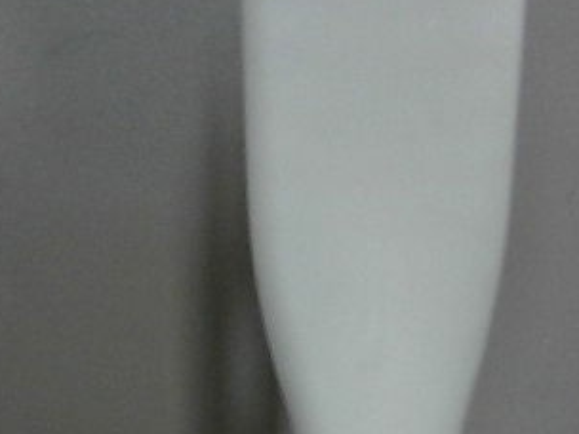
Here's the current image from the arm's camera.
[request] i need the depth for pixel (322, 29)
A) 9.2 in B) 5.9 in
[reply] B
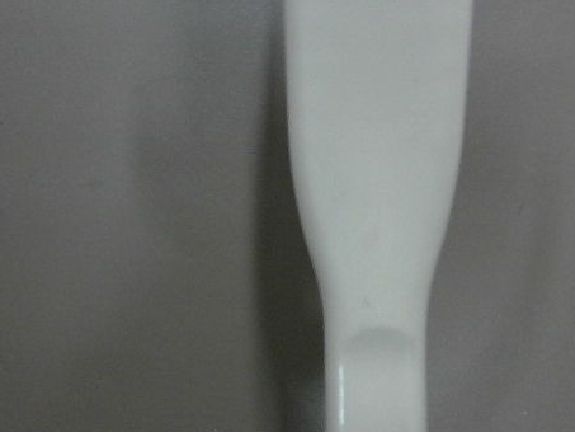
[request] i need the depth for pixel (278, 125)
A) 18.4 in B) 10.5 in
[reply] B
